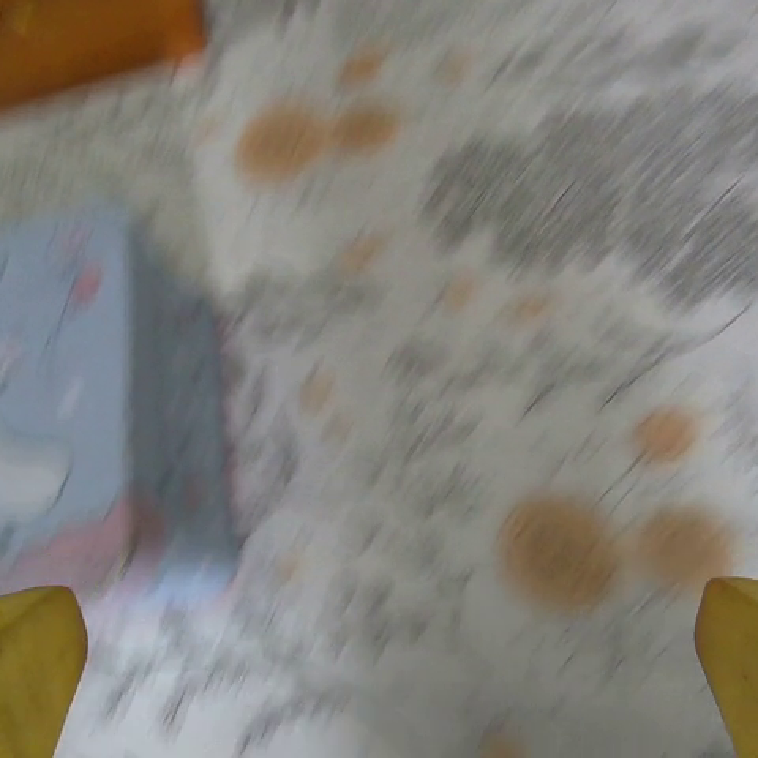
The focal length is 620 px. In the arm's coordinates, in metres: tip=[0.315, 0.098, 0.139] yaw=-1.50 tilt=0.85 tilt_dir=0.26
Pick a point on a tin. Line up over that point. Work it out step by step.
Tin: at (0, 412)
Going straight down, the gripper lands at: (469, 621)
Gap right in the picture ≈ -0.129 m
Gap up in the picture ≈ 0.060 m
Picture right, in the arm's axes = (cos(yaw), sin(yaw)) = (cos(-1.50), sin(-1.50)) = (0.071, -0.997)
Picture up, in the arm's axes = (-sin(yaw), cos(yaw)) = (0.997, 0.071)
Move = gap right · picture right + gap up · picture up = -0.129 · (0.071, -0.997) + 0.060 · (0.997, 0.071) = (0.051, 0.133) m
New position = tip + move = (0.315, 0.098) + (0.051, 0.133) = (0.366, 0.231) m
Length of the move = √(0.051² + 0.133²) = 0.142 m
Lined up before moving (within 0.02 m)? 0.142 ≥ 0.02, so no
